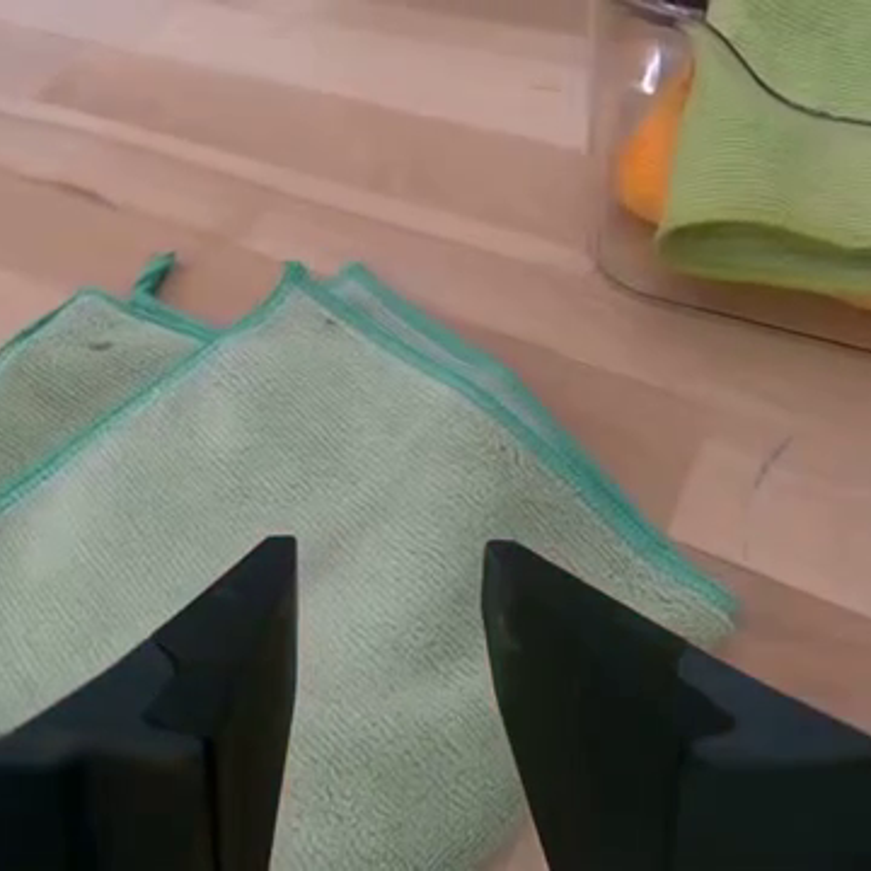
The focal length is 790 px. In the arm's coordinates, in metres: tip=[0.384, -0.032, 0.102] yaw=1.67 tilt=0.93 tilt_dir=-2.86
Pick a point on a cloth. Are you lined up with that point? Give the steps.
Cloth: pixel (337, 431)
Where the gripper would land if lowered straight down: (470, 728)
Gap right in the picture: about -0.034 m
Gap up in the picture: about 0.092 m
Picture right, in the arm's axes = (cos(yaw), sin(yaw)) = (cos(1.67), sin(1.67)) = (-0.099, 0.995)
Picture up, in the arm's axes = (-sin(yaw), cos(yaw)) = (-0.995, -0.099)
Move = gap right * picture right + gap up * picture up = -0.034 * (-0.099, 0.995) + 0.092 * (-0.995, -0.099) = (-0.088, -0.043) m
New position = tip + move = (0.384, -0.032) + (-0.088, -0.043) = (0.296, -0.075) m
Length of the move = sqrt((-0.088)^2 + (-0.043)^2) = 0.098 m
Lined up (within 0.02 m)? 0.098 >= 0.02, so no
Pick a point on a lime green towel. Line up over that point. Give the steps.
Lime green towel: pixel (826, 206)
Where the gripper would land if lowered straight down: (470, 728)
Gap right in the picture: about 0.116 m
Gap up in the picture: about 0.132 m
Picture right, in the arm's axes = (cos(yaw), sin(yaw)) = (cos(1.67), sin(1.67)) = (-0.099, 0.995)
Picture up, in the arm's axes = (-sin(yaw), cos(yaw)) = (-0.995, -0.099)
Move = gap right * picture right + gap up * picture up = 0.116 * (-0.099, 0.995) + 0.132 * (-0.995, -0.099) = (-0.143, 0.102) m
New position = tip + move = (0.384, -0.032) + (-0.143, 0.102) = (0.241, 0.070) m
Length of the move = sqrt((-0.143)^2 + 0.102^2) = 0.176 m
Lined up before the move (within 0.02 m)? 0.176 >= 0.02, so no
